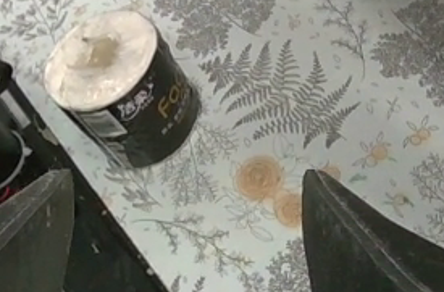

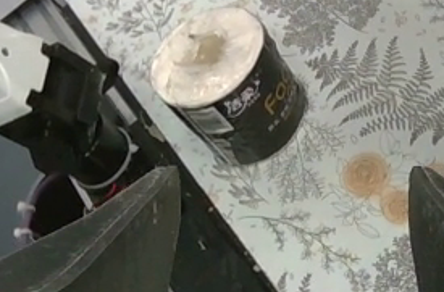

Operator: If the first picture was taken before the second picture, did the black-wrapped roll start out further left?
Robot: yes
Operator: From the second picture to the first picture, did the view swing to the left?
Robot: no
